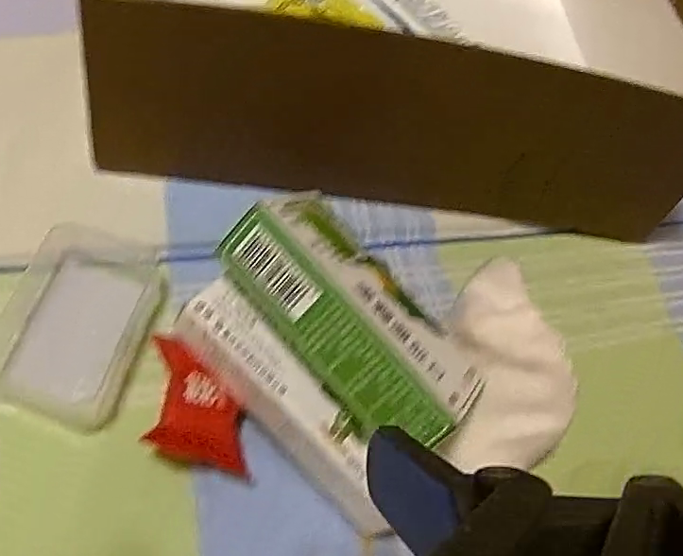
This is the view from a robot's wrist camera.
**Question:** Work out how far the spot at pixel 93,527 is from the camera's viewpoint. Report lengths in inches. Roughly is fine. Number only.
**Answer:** 10

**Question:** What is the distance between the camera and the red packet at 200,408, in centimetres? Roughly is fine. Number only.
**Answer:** 28

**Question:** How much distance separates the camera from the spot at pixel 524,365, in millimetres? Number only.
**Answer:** 300

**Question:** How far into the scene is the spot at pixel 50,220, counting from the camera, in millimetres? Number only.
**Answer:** 335

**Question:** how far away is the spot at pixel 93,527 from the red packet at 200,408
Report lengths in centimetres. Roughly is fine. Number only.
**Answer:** 7

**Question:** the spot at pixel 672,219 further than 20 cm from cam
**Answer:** Yes.

